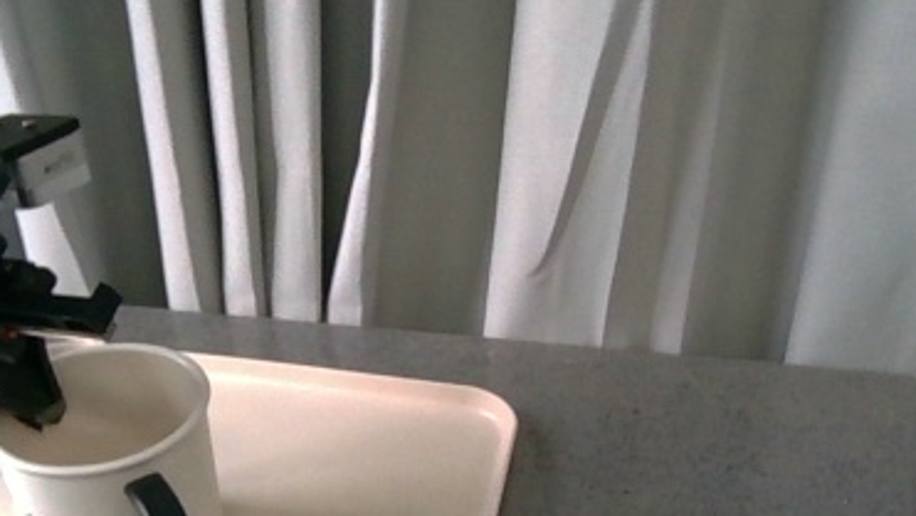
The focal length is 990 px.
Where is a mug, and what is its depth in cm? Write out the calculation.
Pixel: (112, 485)
Endpoints: (12, 495), (215, 473)
Apparent span = √((215 - 12)² + (495 - 473)²) = 204 px
Physical span ≈ 8.2 cm
Distance from the camera = focal length · physical span / apparent span = 990 · 8.2 / 204 = 39.8 cm
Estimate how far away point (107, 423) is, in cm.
44.3
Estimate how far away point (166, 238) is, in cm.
64.6
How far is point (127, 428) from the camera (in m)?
0.447
